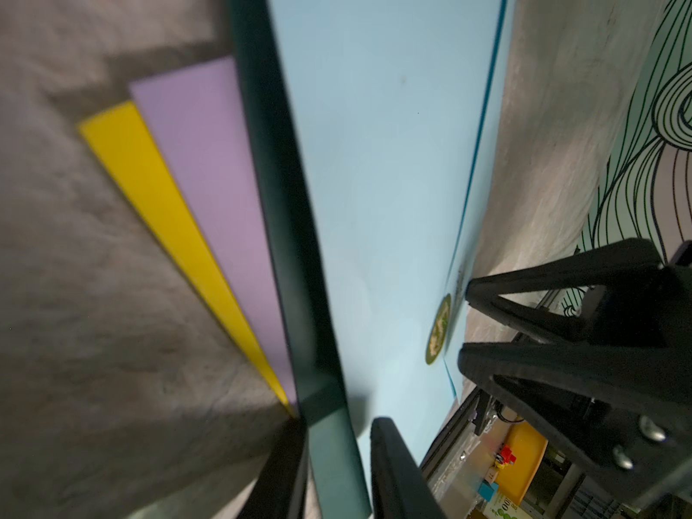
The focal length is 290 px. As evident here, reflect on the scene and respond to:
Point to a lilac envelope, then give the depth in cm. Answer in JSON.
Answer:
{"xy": [206, 180], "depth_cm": 5.2}

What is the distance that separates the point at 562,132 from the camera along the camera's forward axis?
216mm

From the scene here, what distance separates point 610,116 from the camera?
0.33 m

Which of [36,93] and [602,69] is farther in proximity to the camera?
[602,69]

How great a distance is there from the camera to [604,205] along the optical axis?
504 mm

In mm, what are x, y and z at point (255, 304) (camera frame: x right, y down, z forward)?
(-22, 10, 69)

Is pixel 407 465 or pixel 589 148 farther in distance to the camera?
pixel 589 148

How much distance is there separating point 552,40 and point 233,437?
0.21 meters

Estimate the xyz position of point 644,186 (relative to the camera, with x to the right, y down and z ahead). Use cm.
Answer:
(46.3, -10.6, 46.5)

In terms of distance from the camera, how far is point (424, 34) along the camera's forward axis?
0.07 metres

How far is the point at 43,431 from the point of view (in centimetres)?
4.7

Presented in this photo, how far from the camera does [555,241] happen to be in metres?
0.34

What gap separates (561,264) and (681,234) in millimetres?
493

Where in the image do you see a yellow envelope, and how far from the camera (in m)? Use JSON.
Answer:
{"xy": [154, 202], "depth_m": 0.048}

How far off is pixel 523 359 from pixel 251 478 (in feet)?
0.39

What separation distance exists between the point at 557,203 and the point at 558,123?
0.355 ft

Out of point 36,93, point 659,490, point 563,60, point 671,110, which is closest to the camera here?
point 36,93

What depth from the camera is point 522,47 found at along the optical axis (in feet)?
0.41

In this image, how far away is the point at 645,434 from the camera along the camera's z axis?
11.5 cm

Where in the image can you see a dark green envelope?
[284,225]
